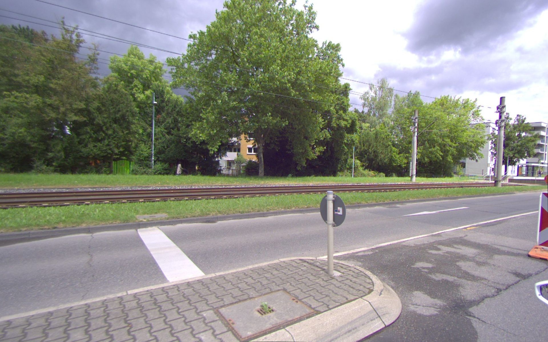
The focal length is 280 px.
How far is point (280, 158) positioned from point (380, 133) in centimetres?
2247

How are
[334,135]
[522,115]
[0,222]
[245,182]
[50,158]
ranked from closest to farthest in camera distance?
[0,222] → [245,182] → [50,158] → [334,135] → [522,115]

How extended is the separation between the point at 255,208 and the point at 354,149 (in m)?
45.1

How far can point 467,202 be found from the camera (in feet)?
42.9

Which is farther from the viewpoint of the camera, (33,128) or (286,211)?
(33,128)

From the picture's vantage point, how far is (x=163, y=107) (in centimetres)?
2914

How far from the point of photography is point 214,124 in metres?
23.2

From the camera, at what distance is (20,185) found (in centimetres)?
1387

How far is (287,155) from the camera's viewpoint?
38.0 m

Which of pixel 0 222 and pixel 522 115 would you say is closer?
pixel 0 222

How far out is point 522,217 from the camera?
915 centimetres

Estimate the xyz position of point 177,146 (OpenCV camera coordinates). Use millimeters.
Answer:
(-10256, -2662, 29089)

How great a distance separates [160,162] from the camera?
28.6 meters

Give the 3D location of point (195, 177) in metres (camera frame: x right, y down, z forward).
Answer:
(-5.77, 0.35, 20.09)

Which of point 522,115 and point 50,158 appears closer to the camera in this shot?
point 50,158

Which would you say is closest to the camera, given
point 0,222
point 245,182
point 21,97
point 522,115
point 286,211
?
point 0,222

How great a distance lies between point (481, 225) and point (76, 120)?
95.7ft

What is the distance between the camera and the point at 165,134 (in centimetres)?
2885

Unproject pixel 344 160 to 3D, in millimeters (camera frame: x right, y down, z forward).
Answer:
(10828, -1992, 44128)

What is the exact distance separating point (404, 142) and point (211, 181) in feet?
139

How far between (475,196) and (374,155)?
35.1 metres

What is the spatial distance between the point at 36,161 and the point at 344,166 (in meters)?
38.7

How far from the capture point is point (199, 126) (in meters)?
23.8
